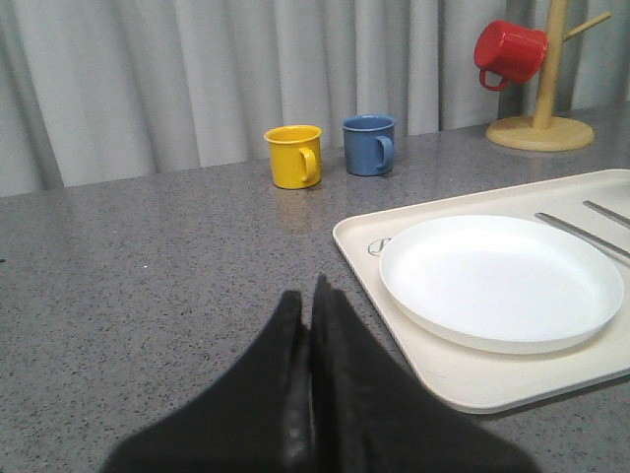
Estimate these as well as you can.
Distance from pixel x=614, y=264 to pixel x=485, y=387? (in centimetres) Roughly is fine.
Somewhere around 20 cm.
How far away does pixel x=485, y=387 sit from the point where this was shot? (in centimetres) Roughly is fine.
I'd estimate 31 cm.
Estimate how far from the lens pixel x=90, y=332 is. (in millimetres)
398 mm from the camera.
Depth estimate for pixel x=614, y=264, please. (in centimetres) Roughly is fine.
That's 42 cm.
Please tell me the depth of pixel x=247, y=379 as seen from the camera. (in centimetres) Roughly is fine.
8 cm.
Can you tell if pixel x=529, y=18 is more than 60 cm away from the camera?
Yes.
